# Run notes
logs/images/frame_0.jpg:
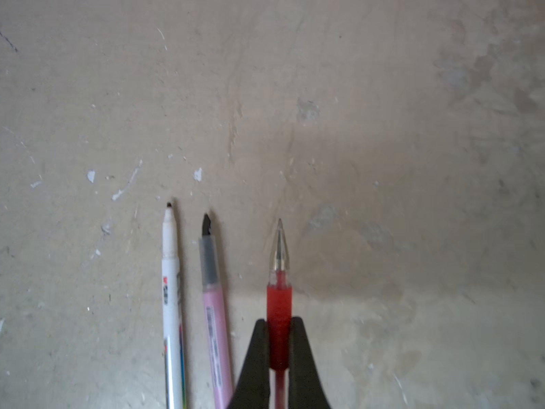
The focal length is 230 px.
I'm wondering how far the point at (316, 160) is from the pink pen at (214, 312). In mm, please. ~110 millimeters
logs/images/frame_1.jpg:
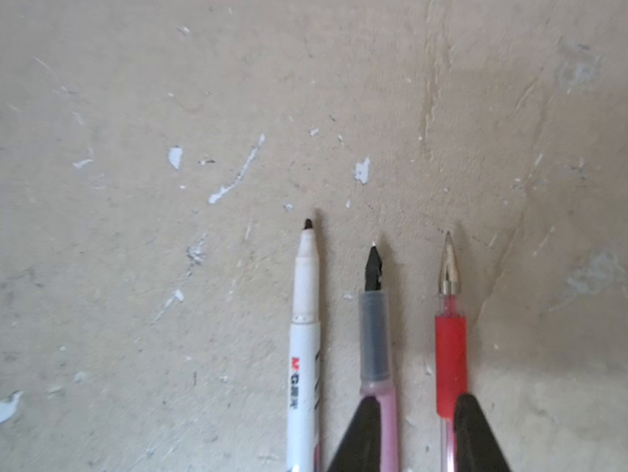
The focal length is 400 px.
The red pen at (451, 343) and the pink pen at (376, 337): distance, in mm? ~24 millimeters
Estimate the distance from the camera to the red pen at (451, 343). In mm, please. ~129 millimeters
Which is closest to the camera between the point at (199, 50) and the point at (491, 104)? the point at (491, 104)
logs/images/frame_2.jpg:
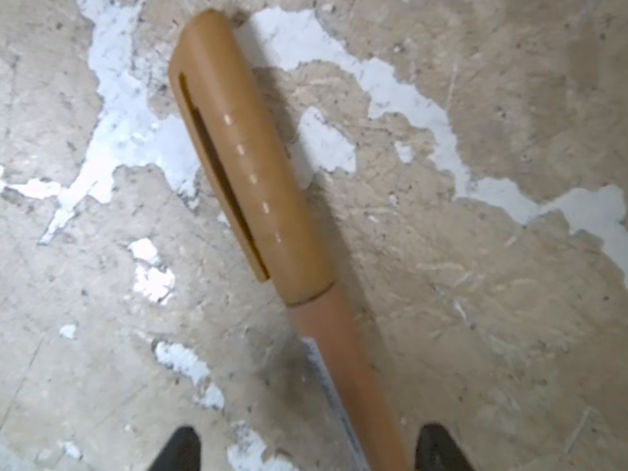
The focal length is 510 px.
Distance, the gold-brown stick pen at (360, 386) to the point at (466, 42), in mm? ~73 millimeters
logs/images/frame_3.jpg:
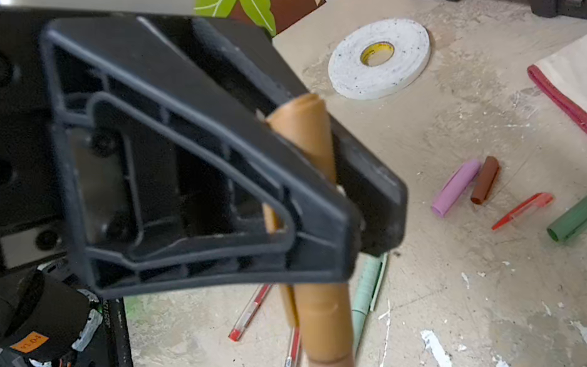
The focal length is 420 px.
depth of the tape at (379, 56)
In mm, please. ~488 millimeters
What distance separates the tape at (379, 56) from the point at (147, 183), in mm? ~421 millimeters
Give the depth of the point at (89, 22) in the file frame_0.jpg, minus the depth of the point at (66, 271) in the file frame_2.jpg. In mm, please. 51 millimeters
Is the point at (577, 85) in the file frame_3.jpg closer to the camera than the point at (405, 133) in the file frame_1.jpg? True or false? false
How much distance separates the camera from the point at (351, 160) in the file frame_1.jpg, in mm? ~147 millimeters
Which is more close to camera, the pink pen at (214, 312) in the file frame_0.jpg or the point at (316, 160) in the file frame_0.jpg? the pink pen at (214, 312) in the file frame_0.jpg
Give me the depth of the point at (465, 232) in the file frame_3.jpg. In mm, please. ~322 millimeters
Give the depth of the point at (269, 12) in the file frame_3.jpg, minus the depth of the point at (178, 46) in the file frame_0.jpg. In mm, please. 485 millimeters
